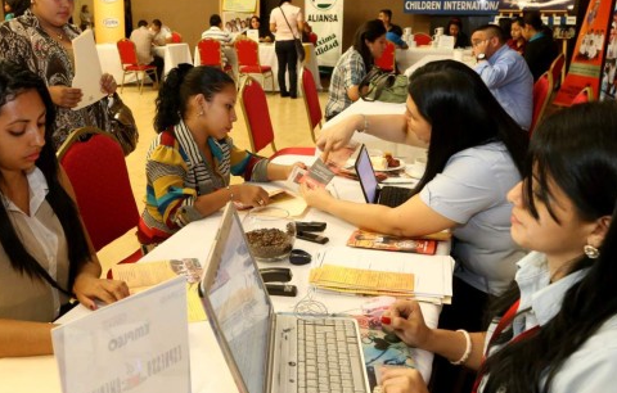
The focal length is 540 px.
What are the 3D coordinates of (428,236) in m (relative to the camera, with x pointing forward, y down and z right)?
(1.70, 0.12, 0.37)

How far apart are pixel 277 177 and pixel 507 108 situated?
2544 mm

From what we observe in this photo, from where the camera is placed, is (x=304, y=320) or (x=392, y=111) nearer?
(x=304, y=320)

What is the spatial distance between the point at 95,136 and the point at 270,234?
81 cm

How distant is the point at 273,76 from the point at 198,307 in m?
7.23

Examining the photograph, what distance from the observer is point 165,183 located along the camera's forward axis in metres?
1.92

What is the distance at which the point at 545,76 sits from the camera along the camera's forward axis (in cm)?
442

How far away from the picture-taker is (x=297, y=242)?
5.55 ft

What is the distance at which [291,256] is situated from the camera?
5.16 feet

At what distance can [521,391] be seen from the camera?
0.86 m

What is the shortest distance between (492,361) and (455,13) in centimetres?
887

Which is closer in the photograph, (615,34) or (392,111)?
(392,111)

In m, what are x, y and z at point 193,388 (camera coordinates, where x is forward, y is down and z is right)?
(1.03, 0.37, -0.22)

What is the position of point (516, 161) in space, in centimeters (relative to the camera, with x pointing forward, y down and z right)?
(164, -11, 61)

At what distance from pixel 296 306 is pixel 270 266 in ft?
0.76

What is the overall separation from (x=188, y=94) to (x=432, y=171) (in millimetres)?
948

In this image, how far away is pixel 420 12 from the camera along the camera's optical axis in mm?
9090

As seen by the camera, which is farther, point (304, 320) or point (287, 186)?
point (287, 186)

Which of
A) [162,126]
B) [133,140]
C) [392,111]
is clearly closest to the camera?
[162,126]

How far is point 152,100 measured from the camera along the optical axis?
7983 millimetres

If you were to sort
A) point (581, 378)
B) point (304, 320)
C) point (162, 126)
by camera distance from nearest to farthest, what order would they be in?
1. point (581, 378)
2. point (304, 320)
3. point (162, 126)

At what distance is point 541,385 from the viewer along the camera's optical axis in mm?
841

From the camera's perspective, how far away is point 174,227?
1.99 metres
